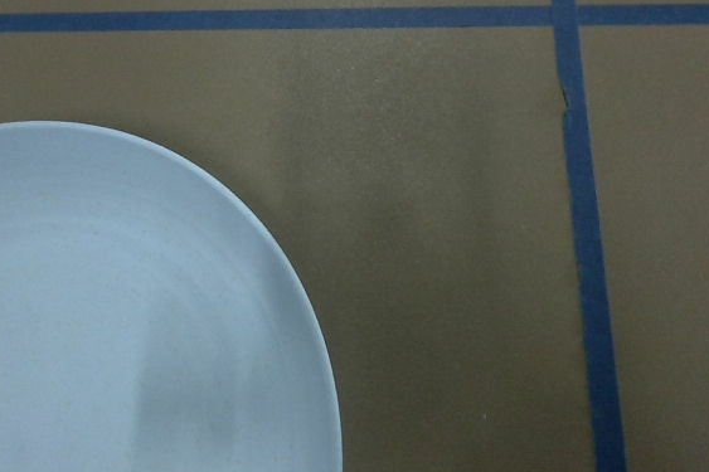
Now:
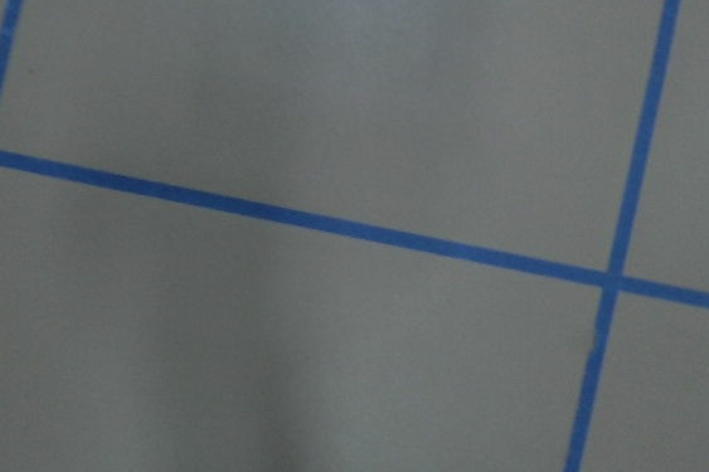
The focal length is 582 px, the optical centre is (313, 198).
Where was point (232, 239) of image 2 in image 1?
[18, 56]
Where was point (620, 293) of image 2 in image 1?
[580, 26]
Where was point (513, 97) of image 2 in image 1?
out of view
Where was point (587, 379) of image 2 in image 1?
[567, 150]
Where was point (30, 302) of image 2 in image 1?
out of view
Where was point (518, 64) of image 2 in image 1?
out of view
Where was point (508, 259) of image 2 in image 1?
[403, 13]
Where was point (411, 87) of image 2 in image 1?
out of view
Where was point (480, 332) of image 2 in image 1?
[383, 112]
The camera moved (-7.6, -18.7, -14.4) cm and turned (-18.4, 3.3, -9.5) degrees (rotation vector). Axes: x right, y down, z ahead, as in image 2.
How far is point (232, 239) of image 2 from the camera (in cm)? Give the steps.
Same point in image 1: (18, 56)
Lens distortion: small
Without the rotation = (18, 56) rotated by (18.4, -3.3, 9.5) degrees = (-29, -240)
Shift in y = -240 − 239 = -479 px
Pixels from centre = -240 − 198 = -438 px
Depth = (focal length × move down − pixels from centre × move ahead) ÷ shift = (582 × (-18.7) − (-438) × (-14.4)) ÷ (-479) = (-10883.4 − 6307.2) ÷ (-479) = -17190.6 ÷ (-479) = 35.9 cm
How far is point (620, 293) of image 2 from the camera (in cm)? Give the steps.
Same point in image 1: (580, 26)
Lens distortion: small
Without the rotation = (580, 26) rotated by (18.4, -3.3, 9.5) degrees = (621, -144)
Shift in y = -144 − 293 = -437 px
Pixels from centre = -144 − 198 = -342 px
Depth = (focal length × move down − pixels from centre × move ahead) ÷ shift = (582 × (-18.7) − (-342) × (-14.4)) ÷ (-437) = (-10883.4 − 4924.8) ÷ (-437) = -15808.2 ÷ (-437) = 36.2 cm
